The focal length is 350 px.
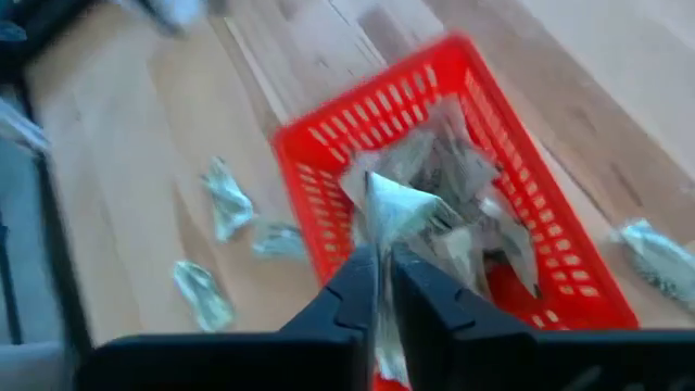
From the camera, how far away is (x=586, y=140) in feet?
0.64

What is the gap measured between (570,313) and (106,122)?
39.9 cm

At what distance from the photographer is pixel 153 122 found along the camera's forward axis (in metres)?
0.31

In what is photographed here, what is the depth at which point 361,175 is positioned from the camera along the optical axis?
0.689 feet

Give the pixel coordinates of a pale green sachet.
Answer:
[393,206]

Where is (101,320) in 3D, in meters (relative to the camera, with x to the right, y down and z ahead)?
(-0.209, 0.104, 0.291)

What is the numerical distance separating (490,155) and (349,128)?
8.0cm

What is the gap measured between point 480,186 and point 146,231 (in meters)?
0.26

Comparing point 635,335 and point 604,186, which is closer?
point 635,335

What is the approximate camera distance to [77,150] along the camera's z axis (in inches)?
13.50

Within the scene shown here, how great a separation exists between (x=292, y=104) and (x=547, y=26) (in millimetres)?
176

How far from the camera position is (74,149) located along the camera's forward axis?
0.34 m

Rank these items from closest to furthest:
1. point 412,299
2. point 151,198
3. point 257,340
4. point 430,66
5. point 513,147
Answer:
1. point 257,340
2. point 412,299
3. point 513,147
4. point 430,66
5. point 151,198

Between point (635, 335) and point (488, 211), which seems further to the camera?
point (488, 211)

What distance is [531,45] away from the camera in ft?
0.71

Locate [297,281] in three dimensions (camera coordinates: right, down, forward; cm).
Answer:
(-3.8, 5.8, 23.8)

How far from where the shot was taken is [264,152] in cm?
26.7

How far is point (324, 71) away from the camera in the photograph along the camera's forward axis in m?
0.26
